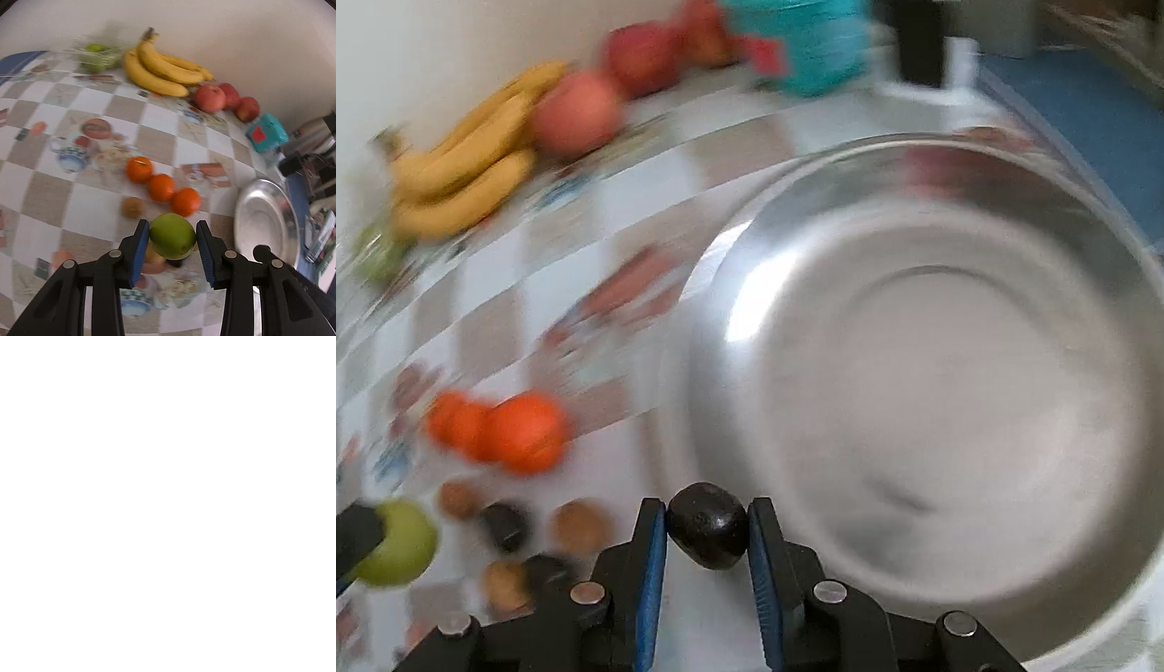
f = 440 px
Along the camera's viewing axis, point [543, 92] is 12.1 inches out.
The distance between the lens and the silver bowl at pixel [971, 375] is 6.6 inches.
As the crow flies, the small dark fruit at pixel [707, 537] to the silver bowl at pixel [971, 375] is 5.1 inches.
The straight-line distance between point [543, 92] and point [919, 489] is 15.6 inches.
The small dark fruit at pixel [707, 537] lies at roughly 4.1 inches from the camera.
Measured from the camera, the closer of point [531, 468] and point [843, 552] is point [843, 552].
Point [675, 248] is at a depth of 9.3 inches.
